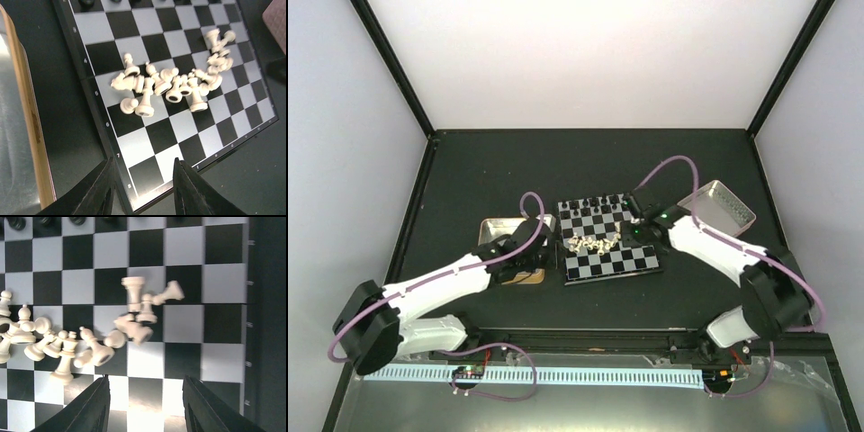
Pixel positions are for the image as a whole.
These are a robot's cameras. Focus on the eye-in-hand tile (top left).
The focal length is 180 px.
more remote of the board at x=147, y=148 and the surface at x=211, y=175 = the surface at x=211, y=175
more distant: the surface at x=172, y=127 or the surface at x=188, y=19 = the surface at x=188, y=19
the surface at x=184, y=118 distance from lens = 20.6 cm
the surface at x=215, y=163 depth value = 21.7 cm
the surface at x=240, y=68 camera range = 26.0 cm
